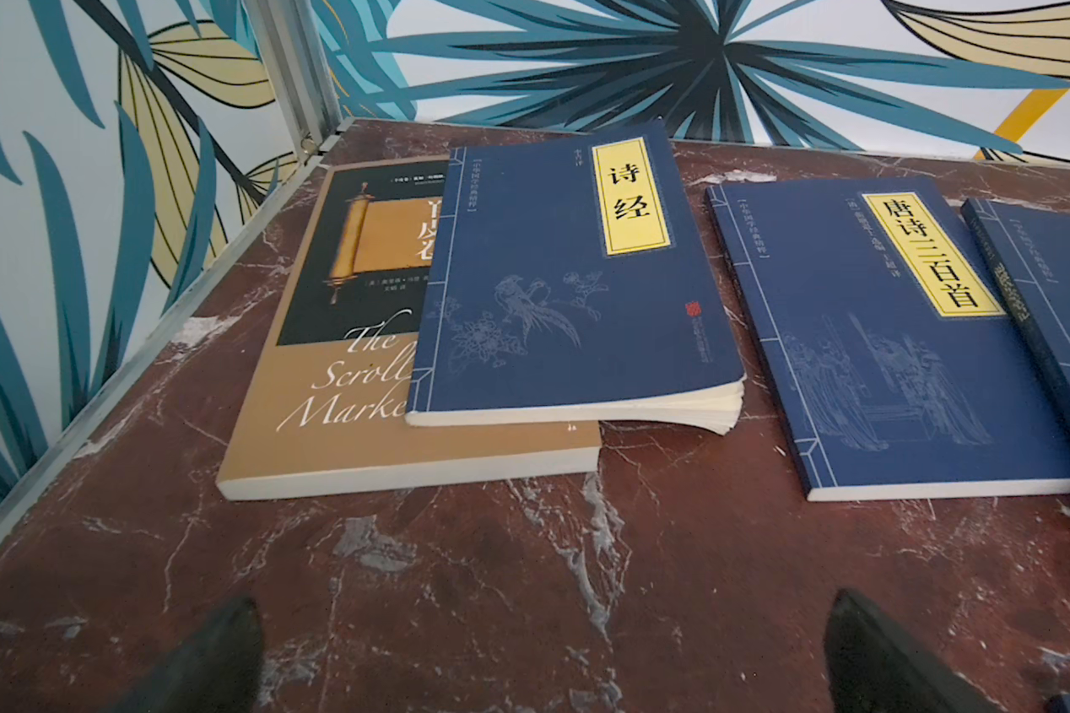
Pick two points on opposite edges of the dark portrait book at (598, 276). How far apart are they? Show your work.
Physical size ≈ 13.1 cm
Edge pixels: (431, 272), (714, 279)
Apparent size = √((714 − 431)² + (279 − 272)²) = 283 px
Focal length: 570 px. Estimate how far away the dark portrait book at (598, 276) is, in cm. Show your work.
Depth = focal length × physical size ÷ apparent size = 570 × 13.1 ÷ 283 = 26.4 cm
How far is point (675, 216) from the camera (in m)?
0.282
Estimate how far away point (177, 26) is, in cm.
35.2
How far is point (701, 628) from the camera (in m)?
0.185
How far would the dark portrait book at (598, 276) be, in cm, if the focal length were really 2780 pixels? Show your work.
Depth = focal length × physical size ÷ apparent size = 2780 × 13.1 ÷ 283 = 128.7 cm
